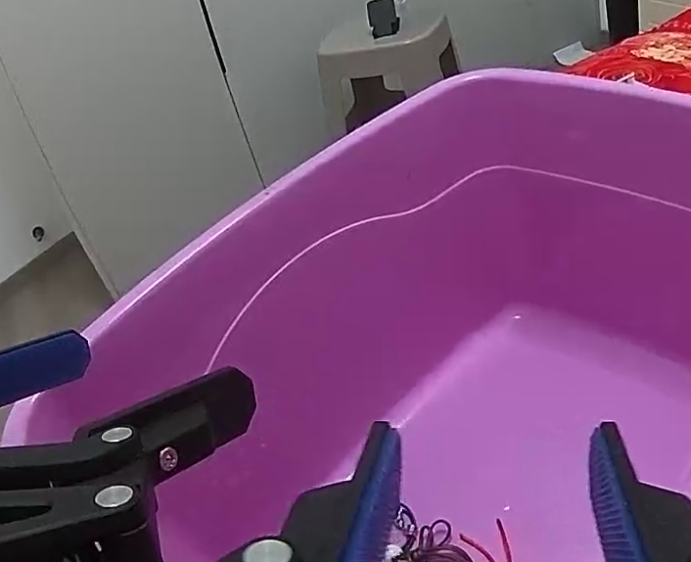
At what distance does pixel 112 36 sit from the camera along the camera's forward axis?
1.308 metres

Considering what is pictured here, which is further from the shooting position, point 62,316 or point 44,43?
point 62,316

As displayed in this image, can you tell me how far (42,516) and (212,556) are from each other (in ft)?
0.838

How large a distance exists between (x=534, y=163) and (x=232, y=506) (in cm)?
28.4

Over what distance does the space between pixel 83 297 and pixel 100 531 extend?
1858 mm

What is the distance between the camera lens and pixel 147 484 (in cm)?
11.1

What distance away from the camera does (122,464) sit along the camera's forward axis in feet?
0.380

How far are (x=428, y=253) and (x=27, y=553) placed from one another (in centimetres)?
32.4

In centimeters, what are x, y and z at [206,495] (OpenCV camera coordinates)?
(-8.2, 11.6, 31.6)

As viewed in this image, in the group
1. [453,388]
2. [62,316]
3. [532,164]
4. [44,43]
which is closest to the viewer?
[532,164]

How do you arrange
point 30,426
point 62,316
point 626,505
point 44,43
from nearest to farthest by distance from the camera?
point 626,505 < point 30,426 < point 44,43 < point 62,316

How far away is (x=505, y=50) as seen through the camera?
1976mm

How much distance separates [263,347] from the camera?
32.6 centimetres

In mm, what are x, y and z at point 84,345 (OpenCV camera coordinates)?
(-104, 23, 220)

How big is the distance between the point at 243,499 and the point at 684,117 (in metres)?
0.328

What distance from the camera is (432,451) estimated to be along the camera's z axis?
37.6 cm

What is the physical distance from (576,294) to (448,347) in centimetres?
9.9

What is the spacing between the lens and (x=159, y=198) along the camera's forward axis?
1.565 m

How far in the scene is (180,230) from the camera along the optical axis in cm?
163.5

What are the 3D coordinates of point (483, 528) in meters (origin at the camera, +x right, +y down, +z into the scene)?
(0.075, 0.144, 0.323)

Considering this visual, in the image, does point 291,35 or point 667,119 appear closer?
point 667,119

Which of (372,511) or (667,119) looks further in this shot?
(667,119)

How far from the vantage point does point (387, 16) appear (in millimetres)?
1321
